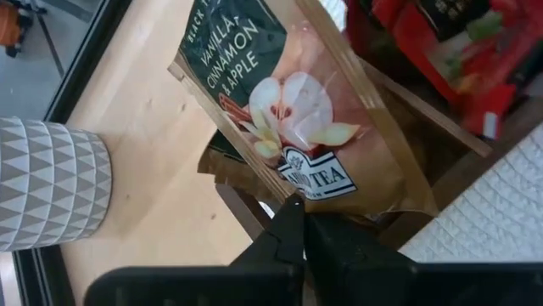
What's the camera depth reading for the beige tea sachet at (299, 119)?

3.2 inches.

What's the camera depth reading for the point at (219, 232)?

8.4 inches.

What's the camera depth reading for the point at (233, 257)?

7.9 inches.

